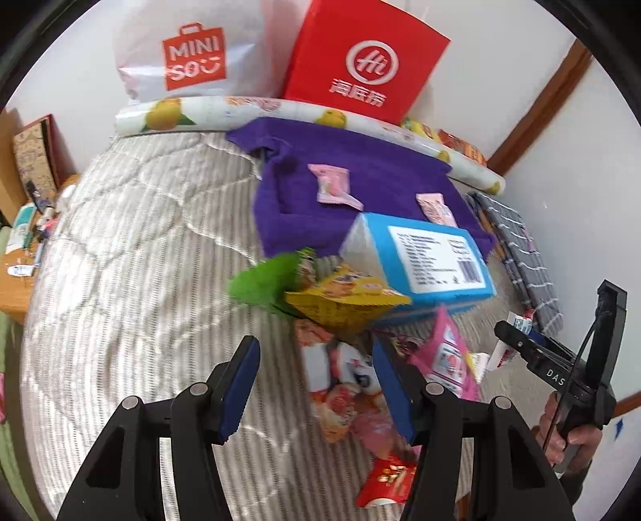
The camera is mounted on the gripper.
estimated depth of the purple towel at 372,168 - 13.8 in
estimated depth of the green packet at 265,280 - 6.0 in
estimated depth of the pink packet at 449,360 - 5.5 in
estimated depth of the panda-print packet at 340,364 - 5.4 in
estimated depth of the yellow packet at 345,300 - 5.6 in
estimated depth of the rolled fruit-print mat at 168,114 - 9.1 in
